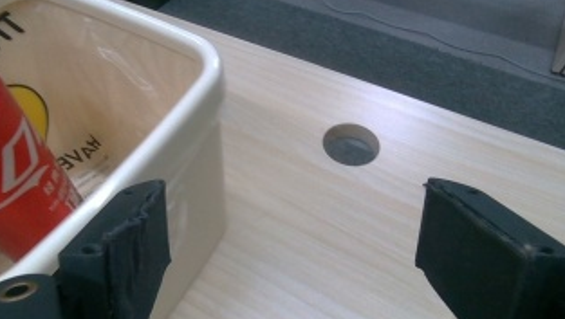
- Find which of the spot at pixel (307, 175) and the spot at pixel (526, 40) lies farther from the camera. Format: JSON
- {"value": "spot at pixel (526, 40)"}
- Give me the direct distance from the spot at pixel (526, 40) to the spot at pixel (127, 100). Report lengths in inches. Roughly is fine. Format: JSON
- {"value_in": 68}
- For this image, determine the depth of the spot at pixel (33, 76). Report lengths in inches. Roughly is fine. Format: JSON
- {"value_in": 10}
